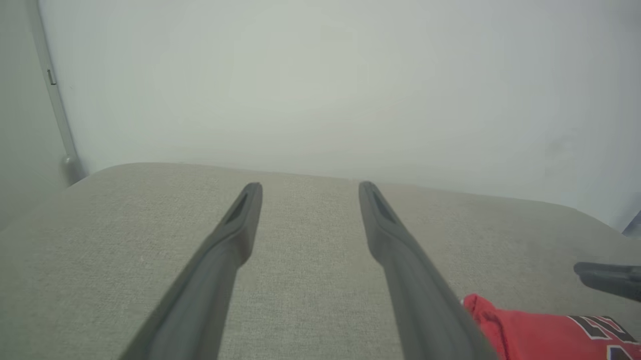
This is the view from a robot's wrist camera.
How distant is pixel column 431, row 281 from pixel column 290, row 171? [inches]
26.2 in
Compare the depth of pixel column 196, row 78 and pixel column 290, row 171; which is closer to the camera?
pixel column 196, row 78
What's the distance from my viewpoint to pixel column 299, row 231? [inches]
13.0 in
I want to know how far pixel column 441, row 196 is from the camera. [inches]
20.0 in
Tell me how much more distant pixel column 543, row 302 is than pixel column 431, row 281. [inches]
8.5 in
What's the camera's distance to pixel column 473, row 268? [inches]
12.3 in
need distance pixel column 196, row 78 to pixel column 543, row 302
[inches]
30.0 in
